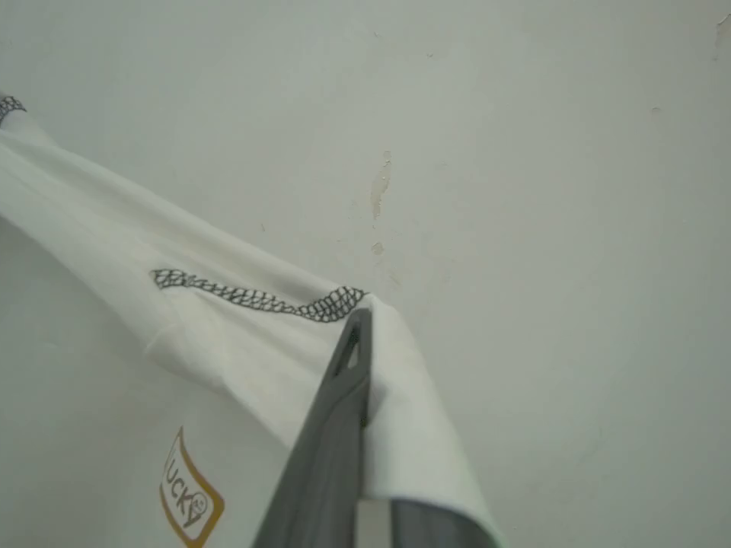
**From this vantage point, how far off is the spot at pixel (534, 42)? Round it.**
38 centimeters

**Give me the range from the camera to the spot at pixel (706, 114). Round it.**
35 centimeters

**At what distance from the camera does the spot at pixel (670, 170) appear? Round it.**
36 centimeters

**I'd like to know the distance between the spot at pixel (670, 170) and the spot at pixel (506, 164). Round it.**
16 centimeters

**Distance from the spot at pixel (698, 180) to the spot at pixel (570, 318)? Round it.**
19 centimeters

**Say how far the spot at pixel (534, 42) is from the spot at pixel (512, 132). Round it.**
10 centimeters

